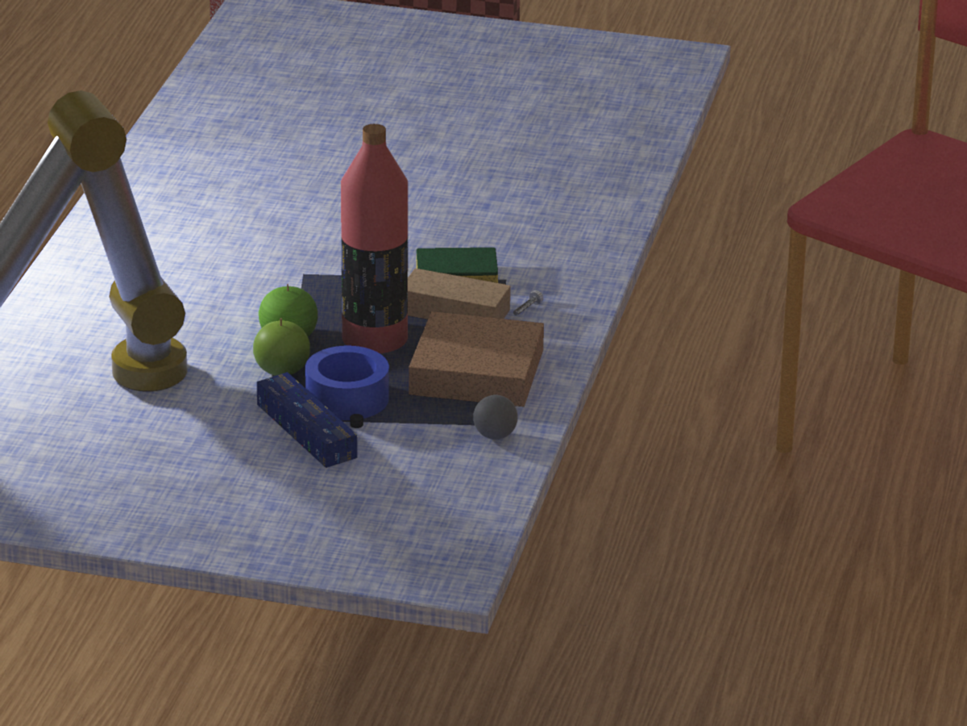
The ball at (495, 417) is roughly 5 cm across.
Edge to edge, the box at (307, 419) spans 6 cm.
